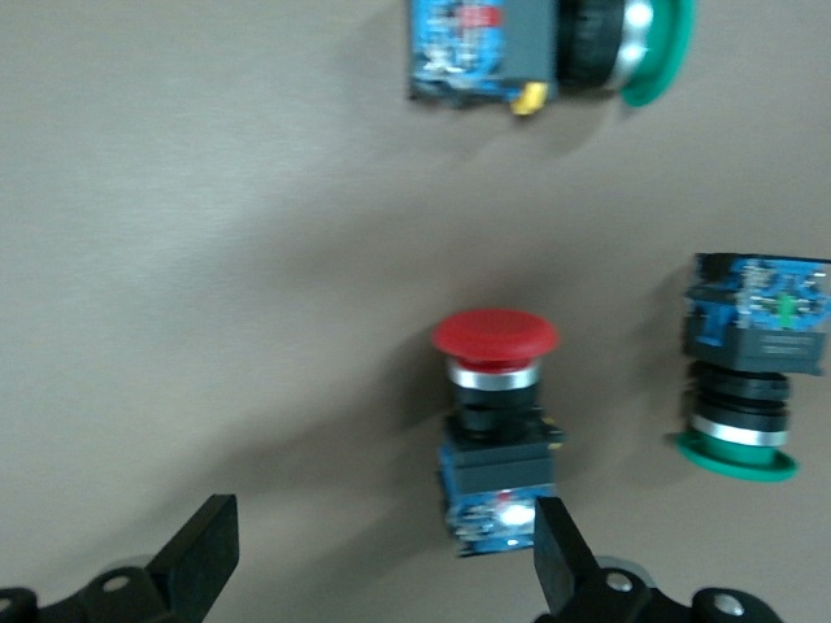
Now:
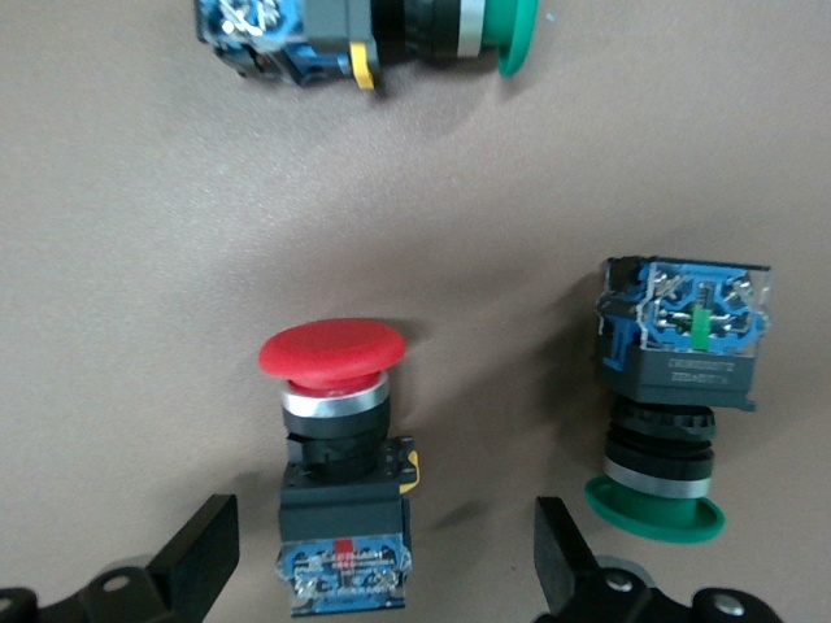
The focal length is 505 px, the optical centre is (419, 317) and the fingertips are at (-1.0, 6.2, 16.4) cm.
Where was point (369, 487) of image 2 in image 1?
[525, 447]
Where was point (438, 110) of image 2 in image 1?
[565, 130]
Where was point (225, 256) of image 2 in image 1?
[387, 252]
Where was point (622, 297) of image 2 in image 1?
[715, 286]
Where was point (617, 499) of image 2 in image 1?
[706, 446]
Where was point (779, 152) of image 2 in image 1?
out of view
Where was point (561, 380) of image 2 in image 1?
[653, 354]
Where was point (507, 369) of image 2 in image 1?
[610, 345]
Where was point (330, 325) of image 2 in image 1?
[489, 314]
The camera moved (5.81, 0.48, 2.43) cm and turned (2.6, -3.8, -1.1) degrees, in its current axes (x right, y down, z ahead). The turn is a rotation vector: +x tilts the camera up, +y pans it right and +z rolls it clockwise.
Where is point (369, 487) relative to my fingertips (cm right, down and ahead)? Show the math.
In image 1: (525, 447)
Lens distortion: small
Without the rotation = (525, 447) rotated by (-2.6, 3.8, 1.1) degrees = (559, 477)
Parallax in x = 559 − 369 = 190 px
Pixels from centre = 559 − 419 = 140 px
Depth = (focal length × move right − pixels from centre × move ahead) / parallax = (505 × 5.81 − 140 × 2.43) / 190 = (2934.05 − 340.2) / 190 = 2593.85 / 190 = 13.7 cm
Right of the camera = (x − centre x) × depth / focal length = (369 − 419) × 13.7 / 505 = -1.4 cm
Down from the camera = (y − centre y) × depth / focal length = (487 − 317) × 13.7 / 505 = 4.6 cm
Offset = (right, down, depth) − fingertips = (-1.4, 4.6, 13.7) − (-1.0, 6.2, 16.4) = (-0.4, -1.6, -2.7) cm
Is that point where the fingertips would close? no
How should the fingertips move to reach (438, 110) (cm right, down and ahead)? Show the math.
In image 1: (565, 130)
Lens distortion: small
Without the rotation = (565, 130) rotated by (-2.6, 3.8, 1.1) degrees = (603, 155)
Parallax in x = 603 − 438 = 165 px
Pixels from centre = 603 − 419 = 184 px
Depth = (focal length × move right − pixels from centre × move ahead) / parallax = (505 × 5.81 − 184 × 2.43) / 165 = (2934.05 − 447.12) / 165 = 2486.93 / 165 = 15.1 cm
Right of the camera = (x − centre x) × depth / focal length = (438 − 419) × 15.1 / 505 = 0.6 cm
Down from the camera = (y − centre y) × depth / focal length = (110 − 317) × 15.1 / 505 = -6.2 cm
Offset = (right, down, depth) − fingertips = (0.6, -6.2, 15.1) − (-1.0, 6.2, 16.4) = (1.6, -12.4, -1.3) cm
Is that point where the fingertips would close? no
